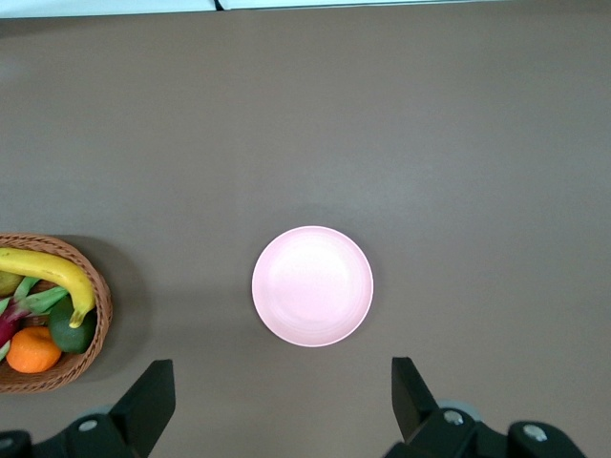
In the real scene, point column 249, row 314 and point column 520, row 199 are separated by 496 mm, point to point.
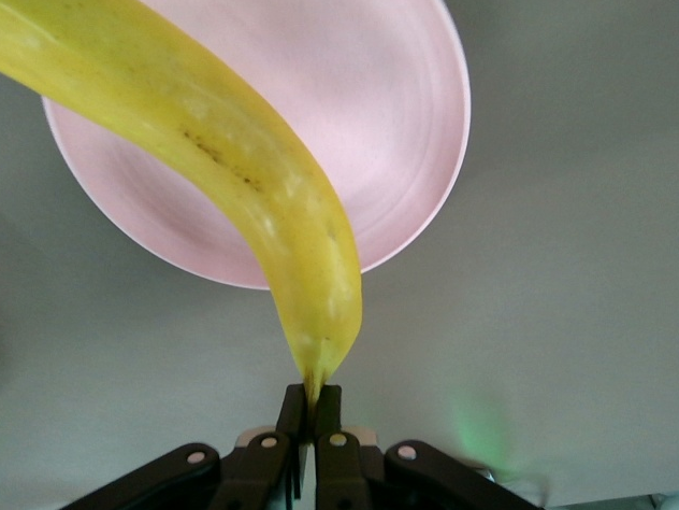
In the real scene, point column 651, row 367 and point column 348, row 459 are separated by 408 mm, point to point.
